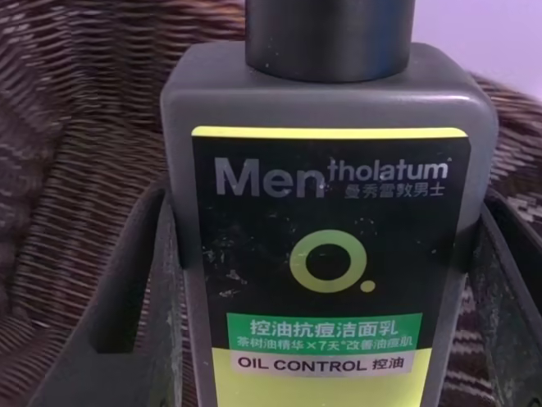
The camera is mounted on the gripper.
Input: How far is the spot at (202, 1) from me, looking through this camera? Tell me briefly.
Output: Looks like 9.4 in.
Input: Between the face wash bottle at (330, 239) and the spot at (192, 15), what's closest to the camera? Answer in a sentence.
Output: The face wash bottle at (330, 239) sits closer.
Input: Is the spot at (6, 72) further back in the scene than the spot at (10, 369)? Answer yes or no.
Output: yes
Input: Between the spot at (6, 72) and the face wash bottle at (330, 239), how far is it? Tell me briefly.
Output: Roughly 8.2 in in a straight line.
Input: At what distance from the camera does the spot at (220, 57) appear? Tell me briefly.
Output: 5.0 in, roughly.
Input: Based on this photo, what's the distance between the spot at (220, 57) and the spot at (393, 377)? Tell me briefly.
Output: Estimated: 3.5 in.
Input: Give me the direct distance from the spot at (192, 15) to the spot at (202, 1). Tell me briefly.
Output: Somewhere around 0.3 in.
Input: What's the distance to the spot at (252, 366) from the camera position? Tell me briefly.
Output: Maybe 5.2 in.
